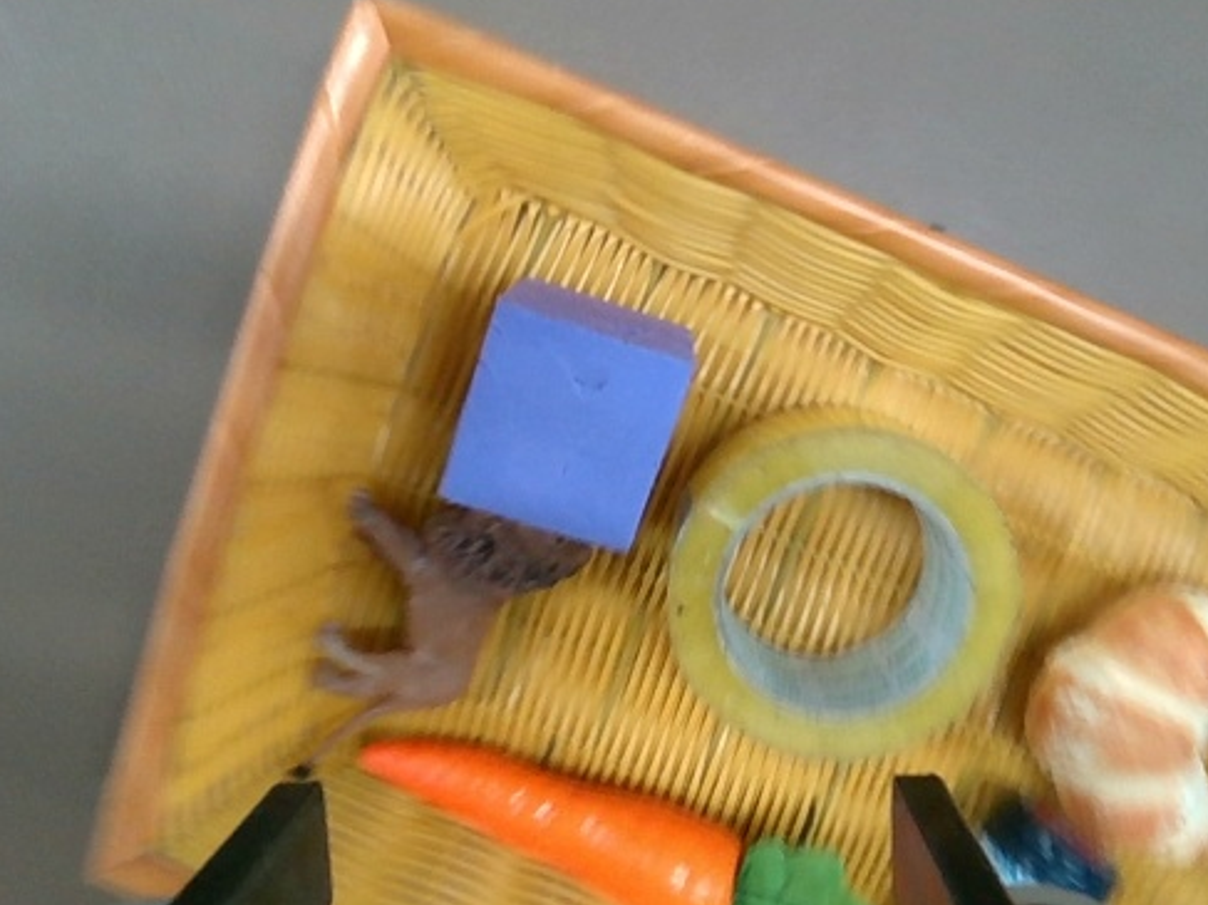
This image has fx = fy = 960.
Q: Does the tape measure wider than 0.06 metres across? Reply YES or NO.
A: YES
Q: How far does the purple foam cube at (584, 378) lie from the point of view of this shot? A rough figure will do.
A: 0.27 metres
